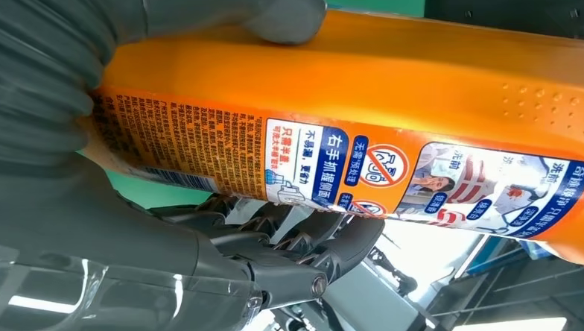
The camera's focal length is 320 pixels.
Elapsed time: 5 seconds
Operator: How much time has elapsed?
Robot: 5 seconds
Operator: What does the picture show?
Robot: A dark robotic hand at an orange container with Chinese text and illustrated labels.
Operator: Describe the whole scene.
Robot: A dark robotic hand with jointed fingers is around a large orange container lying sideways in the view. The container has printed Chinese text and blue, white and red label graphics. Behind it are a green surface and a bright, blurry indoor area.
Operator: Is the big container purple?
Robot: No, it's orange.
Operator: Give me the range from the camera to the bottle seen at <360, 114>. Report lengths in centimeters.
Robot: 8.8 centimetres
